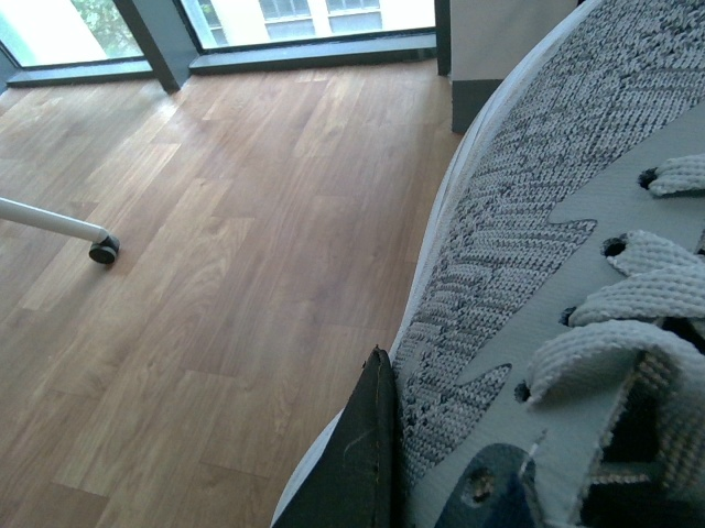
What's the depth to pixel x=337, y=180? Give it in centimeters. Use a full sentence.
The depth at pixel x=337, y=180 is 88.3 cm.
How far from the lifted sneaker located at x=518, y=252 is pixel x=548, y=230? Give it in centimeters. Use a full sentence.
The vector from pixel x=548, y=230 to the lifted sneaker located at x=518, y=252 has a length of 0.6 cm.
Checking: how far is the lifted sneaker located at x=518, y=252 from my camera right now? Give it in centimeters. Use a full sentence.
Seen from the camera, the lifted sneaker located at x=518, y=252 lies at a depth of 8.0 cm.
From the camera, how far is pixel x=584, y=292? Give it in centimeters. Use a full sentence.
The image puts pixel x=584, y=292 at a depth of 6.7 cm.
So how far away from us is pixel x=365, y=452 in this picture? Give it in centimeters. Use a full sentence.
Pixel x=365, y=452 appears at a camera distance of 6.7 cm.
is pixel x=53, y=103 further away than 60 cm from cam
yep
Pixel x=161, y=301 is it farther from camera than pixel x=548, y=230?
yep
